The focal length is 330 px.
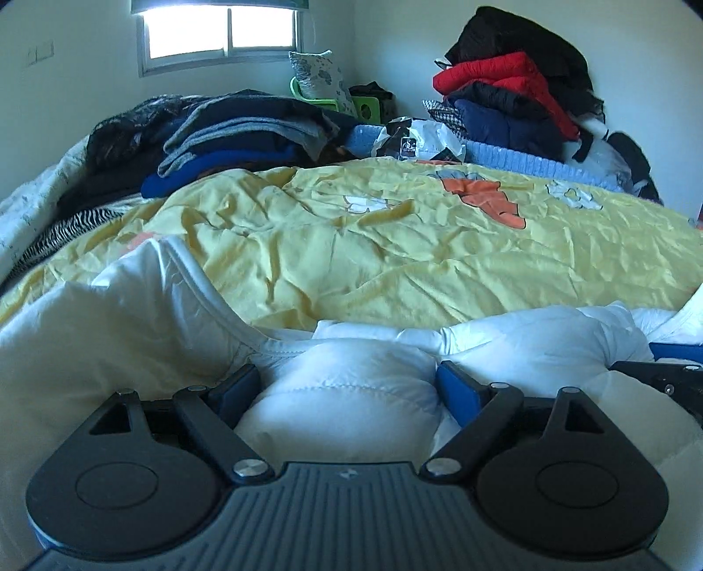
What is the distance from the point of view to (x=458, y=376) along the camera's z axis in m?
0.115

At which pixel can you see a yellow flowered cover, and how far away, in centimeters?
(396, 246), 27.0 centimeters

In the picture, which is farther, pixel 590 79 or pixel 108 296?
pixel 590 79

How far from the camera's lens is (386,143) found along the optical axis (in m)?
0.604

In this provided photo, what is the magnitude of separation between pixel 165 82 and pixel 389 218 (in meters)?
1.795

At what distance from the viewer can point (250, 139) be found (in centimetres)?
40.7

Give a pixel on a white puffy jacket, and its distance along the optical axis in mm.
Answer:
(132,316), 111 mm

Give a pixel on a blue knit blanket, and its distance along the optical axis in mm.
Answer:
(527, 158), 558 mm

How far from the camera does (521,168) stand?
56.0cm

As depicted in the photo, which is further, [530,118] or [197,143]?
[530,118]

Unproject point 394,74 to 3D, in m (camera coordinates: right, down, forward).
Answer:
(0.353, -1.647, 2.079)

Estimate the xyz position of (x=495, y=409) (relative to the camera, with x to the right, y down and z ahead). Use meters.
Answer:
(0.042, 0.033, 0.083)

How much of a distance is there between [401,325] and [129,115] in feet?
2.390

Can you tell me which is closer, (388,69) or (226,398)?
(226,398)

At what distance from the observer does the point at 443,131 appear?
585 millimetres

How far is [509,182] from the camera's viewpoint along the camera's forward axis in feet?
1.379

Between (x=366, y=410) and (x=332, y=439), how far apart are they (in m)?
0.015

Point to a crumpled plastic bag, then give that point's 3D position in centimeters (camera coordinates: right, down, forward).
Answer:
[418,136], at (13.7, -30.1, 58.0)

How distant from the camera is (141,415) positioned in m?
0.073

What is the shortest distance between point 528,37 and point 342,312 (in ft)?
5.341

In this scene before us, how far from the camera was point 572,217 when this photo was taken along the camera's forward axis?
335 mm
